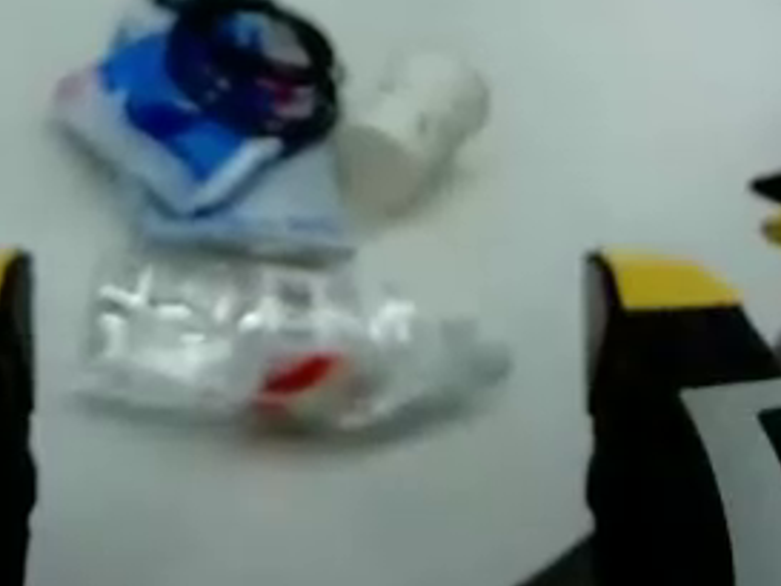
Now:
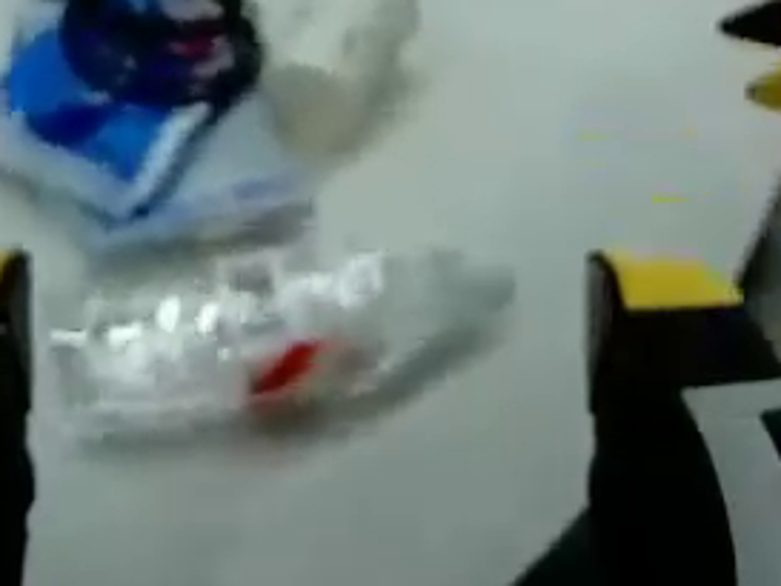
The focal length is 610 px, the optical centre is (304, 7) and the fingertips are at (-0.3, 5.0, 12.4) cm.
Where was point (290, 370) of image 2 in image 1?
[304, 378]
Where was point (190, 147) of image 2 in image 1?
[258, 172]
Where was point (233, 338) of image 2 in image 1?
[269, 337]
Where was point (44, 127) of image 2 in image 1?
[136, 115]
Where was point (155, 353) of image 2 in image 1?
[193, 330]
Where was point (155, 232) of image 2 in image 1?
[212, 235]
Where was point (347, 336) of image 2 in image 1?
[363, 361]
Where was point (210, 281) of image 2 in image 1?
[256, 284]
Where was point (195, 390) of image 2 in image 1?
[218, 375]
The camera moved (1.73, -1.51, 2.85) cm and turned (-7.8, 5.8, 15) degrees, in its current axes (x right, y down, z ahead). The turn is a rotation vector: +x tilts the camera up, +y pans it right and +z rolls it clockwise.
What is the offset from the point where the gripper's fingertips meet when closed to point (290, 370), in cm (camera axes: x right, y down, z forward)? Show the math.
Match in image 1: (304, 378)
Lens distortion: noticeable, but triangulation still works here
With the camera's turn undone = (304, 378) rotated by (7.8, -5.8, -15) degrees = (324, 269)
Parallax in y = 269 - 370 = -101 px
Pixels from centre = 269 - 7 = 262 px
Depth = (focal length * move down - pixels from centre * move ahead) / parallax = (610 * (-1.51) - 262 * 2.85) / (-101) = (-921.1 - 746.7) / (-101) = -1667.8 / (-101) = 16.5 cm
Right of the camera: about -0.5 cm
Down from the camera: about 11.2 cm
Offset = (right, down, depth) - fingertips = (-0.5, 11.2, 16.5) - (-0.3, 5.0, 12.4) = (-0.2, 6.2, 4.1) cm
Between the fingers? no
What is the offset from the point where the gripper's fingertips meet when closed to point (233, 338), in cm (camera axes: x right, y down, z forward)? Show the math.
Match in image 1: (269, 337)
Lens distortion: noticeable, but triangulation still works here
With the camera's turn undone = (269, 337) rotated by (7.8, -5.8, -15) degrees = (283, 244)
Parallax in y = 244 - 338 = -94 px
Pixels from centre = 244 - 7 = 237 px
Depth = (focal length * move down - pixels from centre * move ahead) / parallax = (610 * (-1.51) - 237 * 2.85) / (-94) = (-921.1 - 675.45) / (-94) = -1596.55 / (-94) = 17.0 cm
Right of the camera: about -2.2 cm
Down from the camera: about 10.4 cm
Offset = (right, down, depth) - fingertips = (-2.2, 10.4, 17.0) - (-0.3, 5.0, 12.4) = (-1.9, 5.4, 4.6) cm
Between the fingers? no
